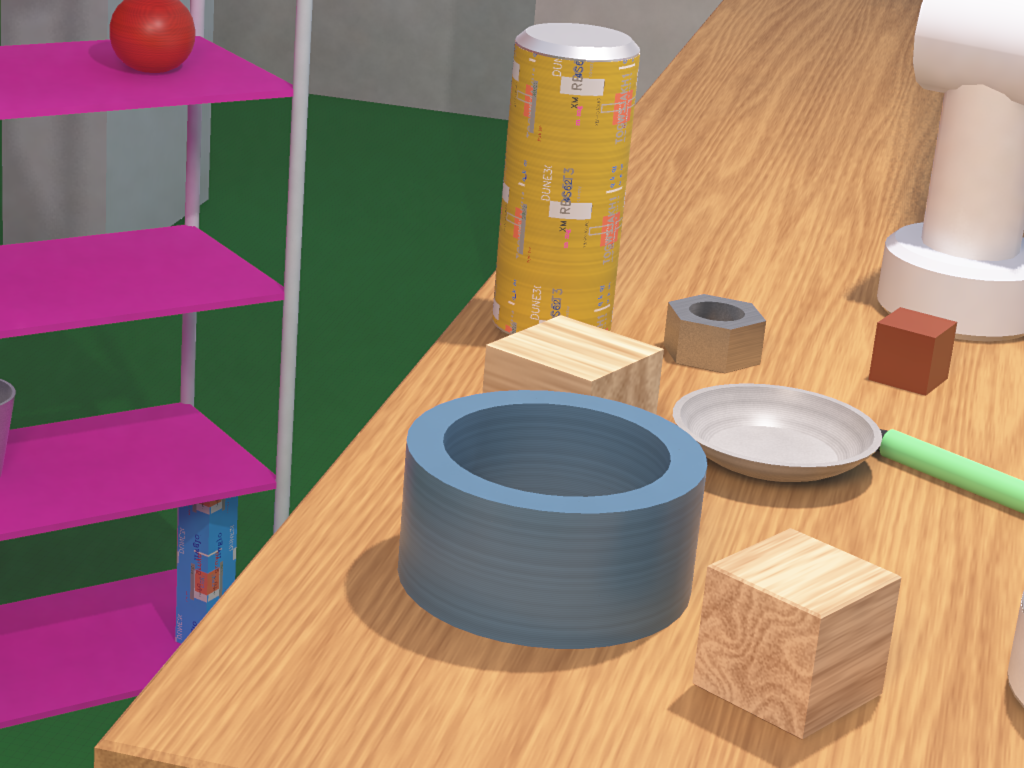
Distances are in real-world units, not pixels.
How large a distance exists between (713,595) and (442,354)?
0.287 m

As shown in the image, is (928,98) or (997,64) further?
(928,98)

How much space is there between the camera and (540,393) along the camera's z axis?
0.748m

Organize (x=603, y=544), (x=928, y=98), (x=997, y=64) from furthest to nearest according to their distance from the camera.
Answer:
1. (x=928, y=98)
2. (x=997, y=64)
3. (x=603, y=544)

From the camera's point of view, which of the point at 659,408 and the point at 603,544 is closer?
the point at 603,544

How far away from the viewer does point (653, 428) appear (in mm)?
726

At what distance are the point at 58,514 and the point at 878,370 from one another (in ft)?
4.058

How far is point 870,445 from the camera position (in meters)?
0.814

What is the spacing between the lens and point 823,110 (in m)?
1.363

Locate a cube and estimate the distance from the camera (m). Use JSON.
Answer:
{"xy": [912, 351], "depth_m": 0.906}

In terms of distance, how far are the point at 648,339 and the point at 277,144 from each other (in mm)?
3098

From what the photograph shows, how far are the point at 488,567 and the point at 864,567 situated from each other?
11.7 cm

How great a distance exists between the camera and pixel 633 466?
2.408ft

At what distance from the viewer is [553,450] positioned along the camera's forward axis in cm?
74.6

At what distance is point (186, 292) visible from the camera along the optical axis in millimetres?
2009

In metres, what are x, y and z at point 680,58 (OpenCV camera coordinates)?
(0.117, -0.226, 1.469)

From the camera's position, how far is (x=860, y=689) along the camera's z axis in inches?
25.69

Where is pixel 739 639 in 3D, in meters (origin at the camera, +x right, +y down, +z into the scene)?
(0.069, 0.078, 0.643)
